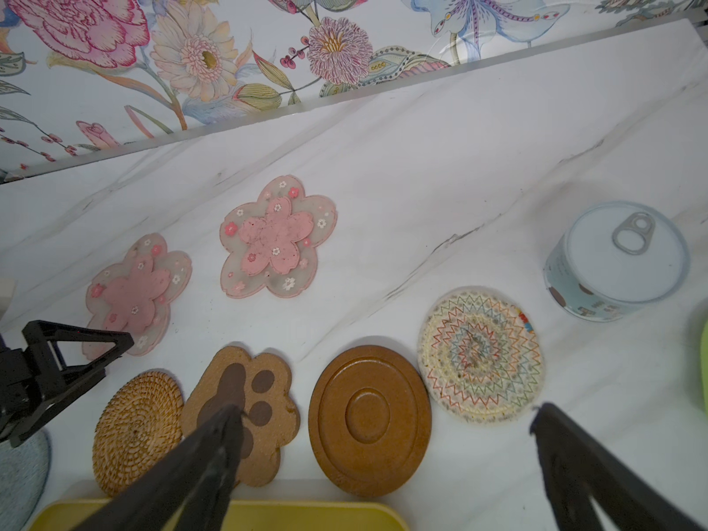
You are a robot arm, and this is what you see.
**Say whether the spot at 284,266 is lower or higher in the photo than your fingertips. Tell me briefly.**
The spot at 284,266 is higher in the photo.

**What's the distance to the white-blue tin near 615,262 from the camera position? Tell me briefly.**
The camera sees the white-blue tin near 615,262 at a depth of 0.208 m.

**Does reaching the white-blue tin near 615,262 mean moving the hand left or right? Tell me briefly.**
From the hand's current position, the white-blue tin near 615,262 is to the right.

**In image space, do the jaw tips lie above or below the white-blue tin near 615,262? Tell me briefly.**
The jaw tips appear below the white-blue tin near 615,262 in the 2D image.

